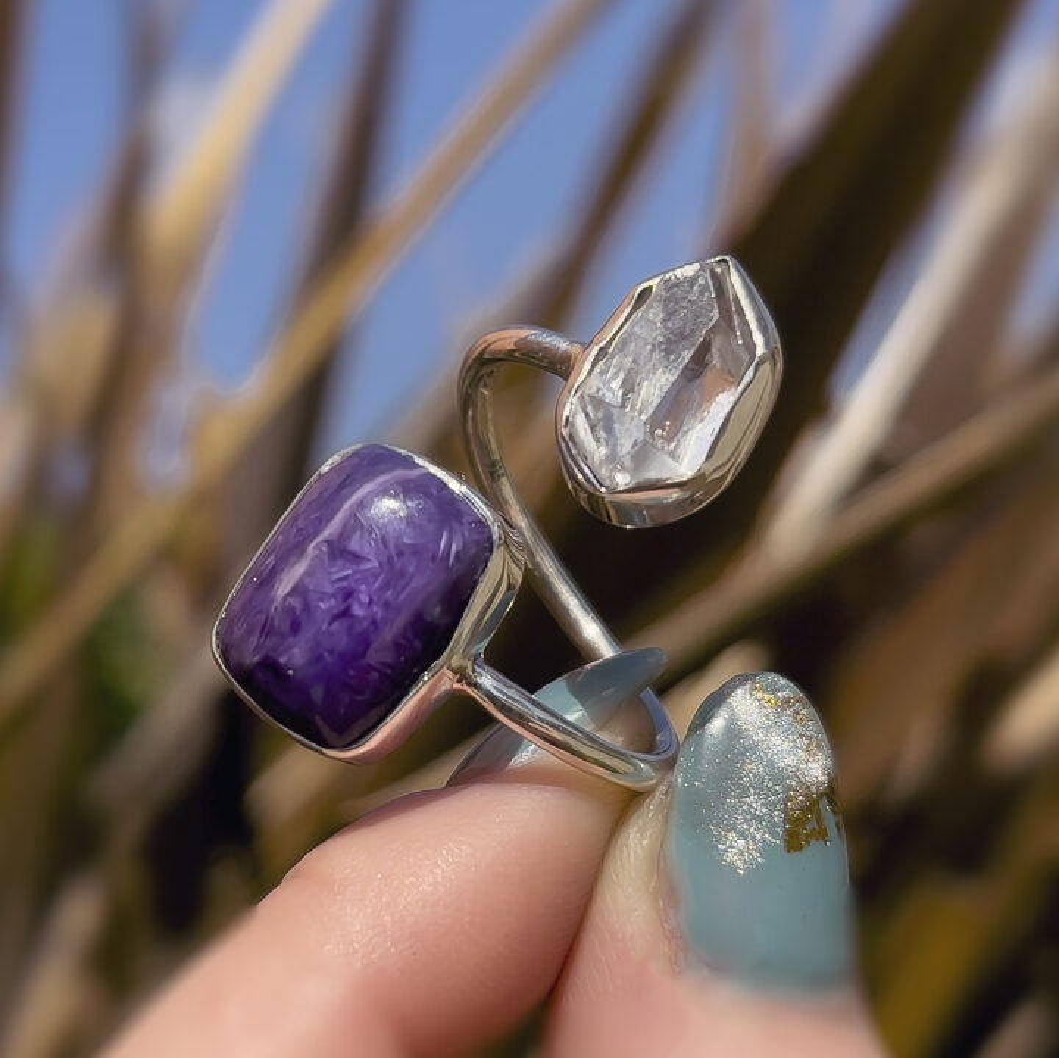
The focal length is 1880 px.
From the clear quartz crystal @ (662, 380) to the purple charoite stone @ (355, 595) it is 0.022 m.
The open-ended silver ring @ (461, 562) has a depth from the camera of 0.111 m.
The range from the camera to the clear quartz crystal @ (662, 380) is 0.112 m.
